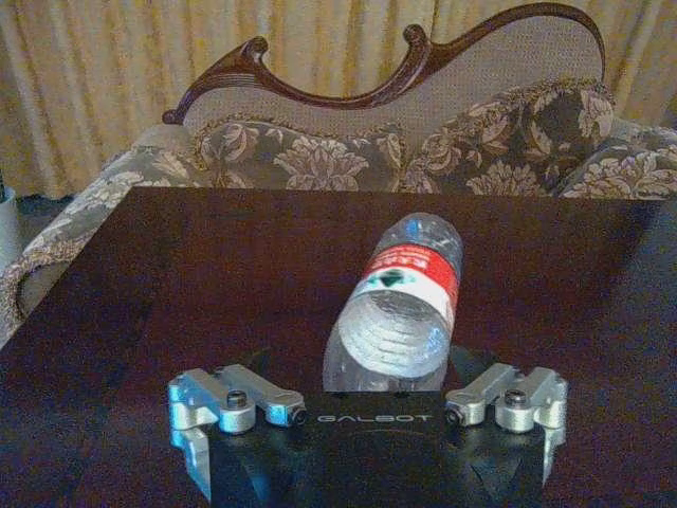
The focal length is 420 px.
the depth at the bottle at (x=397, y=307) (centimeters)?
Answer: 23
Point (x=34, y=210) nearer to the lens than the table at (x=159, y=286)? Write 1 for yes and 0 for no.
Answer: 0
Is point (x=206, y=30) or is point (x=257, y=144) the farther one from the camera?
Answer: point (x=206, y=30)
